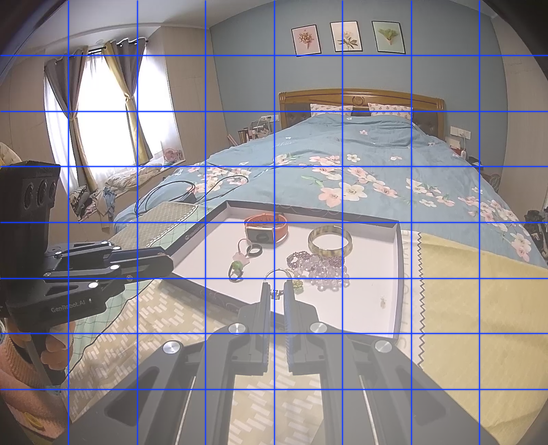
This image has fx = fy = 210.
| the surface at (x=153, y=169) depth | 6.5 feet |
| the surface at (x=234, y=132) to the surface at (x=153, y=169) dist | 4.2 feet |
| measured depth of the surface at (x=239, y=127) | 8.5 feet |
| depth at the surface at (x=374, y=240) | 0.9 feet |
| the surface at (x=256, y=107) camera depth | 7.6 feet |
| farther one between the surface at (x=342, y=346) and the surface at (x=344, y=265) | The surface at (x=344, y=265) |
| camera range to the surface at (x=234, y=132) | 8.8 feet |
